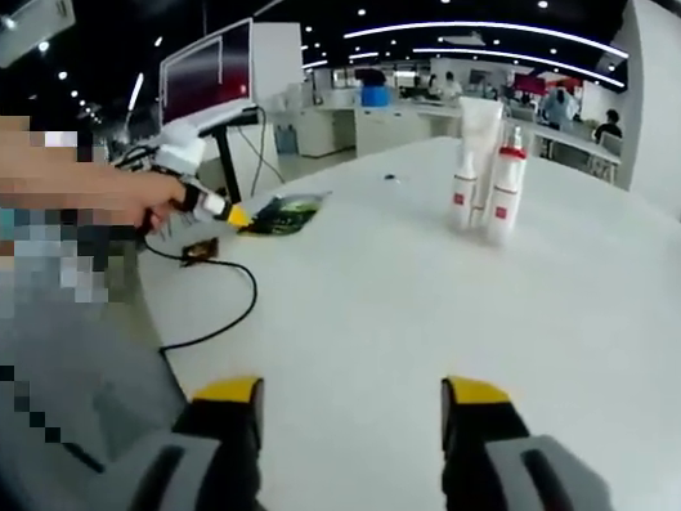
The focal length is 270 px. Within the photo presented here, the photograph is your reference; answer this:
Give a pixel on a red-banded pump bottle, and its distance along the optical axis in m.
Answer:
(505, 197), 0.279 m

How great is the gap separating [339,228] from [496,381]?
0.929 feet

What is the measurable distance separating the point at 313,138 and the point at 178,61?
3344 millimetres

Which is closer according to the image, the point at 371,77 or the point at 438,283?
the point at 438,283

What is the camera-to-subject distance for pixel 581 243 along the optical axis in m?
0.303

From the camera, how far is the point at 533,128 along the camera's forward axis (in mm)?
1872

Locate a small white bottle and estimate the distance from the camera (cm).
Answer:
[464, 201], 32.0 cm

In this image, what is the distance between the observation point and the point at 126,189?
0.217 meters

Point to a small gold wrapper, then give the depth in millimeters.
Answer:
[196, 252], 366 millimeters

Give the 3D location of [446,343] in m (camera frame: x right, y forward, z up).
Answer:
(0.088, 0.206, -0.073)

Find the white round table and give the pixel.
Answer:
(588, 319)

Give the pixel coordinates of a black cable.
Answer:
(255, 292)

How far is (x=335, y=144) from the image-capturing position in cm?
381.4

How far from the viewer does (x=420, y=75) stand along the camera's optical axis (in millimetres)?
4413

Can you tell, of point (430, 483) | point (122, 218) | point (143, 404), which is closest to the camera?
point (430, 483)

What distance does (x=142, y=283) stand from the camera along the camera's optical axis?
1.025ft

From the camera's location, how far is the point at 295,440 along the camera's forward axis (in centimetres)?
14.9

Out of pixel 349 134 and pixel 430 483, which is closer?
pixel 430 483

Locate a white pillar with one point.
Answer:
(659, 113)

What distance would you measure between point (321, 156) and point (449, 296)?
3.865 metres

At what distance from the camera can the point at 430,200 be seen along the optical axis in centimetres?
44.6

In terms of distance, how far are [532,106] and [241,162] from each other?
4294 mm

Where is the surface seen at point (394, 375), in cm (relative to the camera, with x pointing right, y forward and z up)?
(4.1, 18.8, -9.1)
